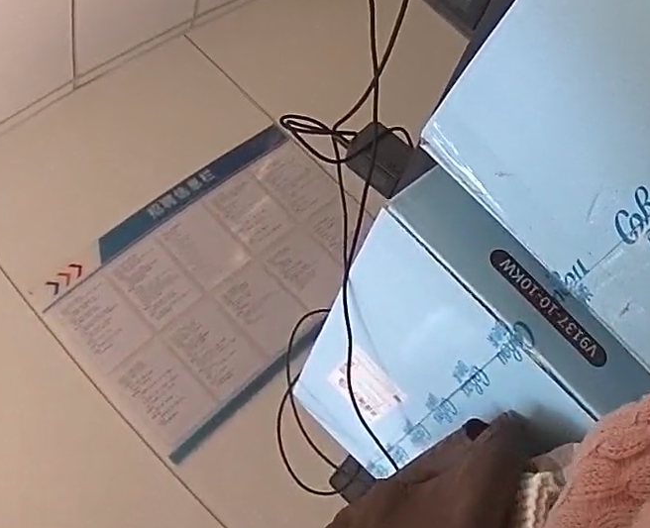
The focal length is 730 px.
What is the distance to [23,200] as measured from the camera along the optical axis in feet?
8.457

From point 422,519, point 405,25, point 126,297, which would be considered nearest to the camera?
point 422,519

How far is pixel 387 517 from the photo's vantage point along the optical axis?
589mm

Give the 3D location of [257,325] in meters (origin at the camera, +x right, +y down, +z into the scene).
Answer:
(-0.235, 0.206, 2.546)

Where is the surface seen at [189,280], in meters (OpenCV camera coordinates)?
(-0.474, 0.050, 2.568)

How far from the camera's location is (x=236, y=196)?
2782mm

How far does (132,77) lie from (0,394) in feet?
4.580

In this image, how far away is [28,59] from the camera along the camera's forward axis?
2.507 meters

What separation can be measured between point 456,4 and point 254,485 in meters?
1.986

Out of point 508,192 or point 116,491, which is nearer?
point 508,192

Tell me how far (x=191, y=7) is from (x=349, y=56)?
75.0 centimetres

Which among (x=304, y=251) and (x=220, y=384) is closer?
(x=220, y=384)

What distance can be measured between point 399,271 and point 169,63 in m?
2.694

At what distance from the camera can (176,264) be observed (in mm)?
2589

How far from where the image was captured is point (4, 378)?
225.4 centimetres

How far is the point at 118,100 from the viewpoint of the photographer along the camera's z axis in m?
2.885

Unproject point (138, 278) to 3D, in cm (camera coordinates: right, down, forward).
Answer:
(-65.3, 3.8, 253.3)

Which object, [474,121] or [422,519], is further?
[422,519]

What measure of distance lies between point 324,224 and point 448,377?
2.189 m

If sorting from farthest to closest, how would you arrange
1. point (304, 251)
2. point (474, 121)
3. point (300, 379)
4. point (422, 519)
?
point (304, 251) > point (300, 379) > point (422, 519) > point (474, 121)

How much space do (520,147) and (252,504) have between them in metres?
1.998

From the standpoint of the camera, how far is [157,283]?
2538 mm

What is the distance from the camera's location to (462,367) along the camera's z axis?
24.19 inches
